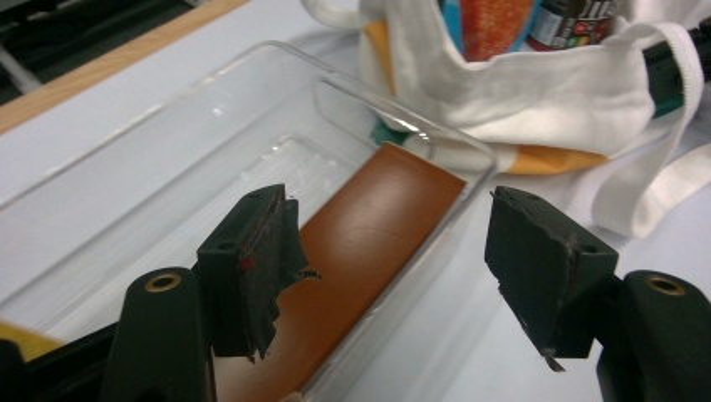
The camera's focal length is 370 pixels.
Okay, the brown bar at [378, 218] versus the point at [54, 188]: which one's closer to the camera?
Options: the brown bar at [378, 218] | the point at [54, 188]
the brown bar at [378, 218]
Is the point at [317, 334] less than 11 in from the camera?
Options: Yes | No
Yes
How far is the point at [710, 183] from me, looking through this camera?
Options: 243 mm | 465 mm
243 mm
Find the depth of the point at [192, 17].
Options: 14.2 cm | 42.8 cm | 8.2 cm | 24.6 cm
42.8 cm
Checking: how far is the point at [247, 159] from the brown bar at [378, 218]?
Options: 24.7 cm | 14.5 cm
14.5 cm
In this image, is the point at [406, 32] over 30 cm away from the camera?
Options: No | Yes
No
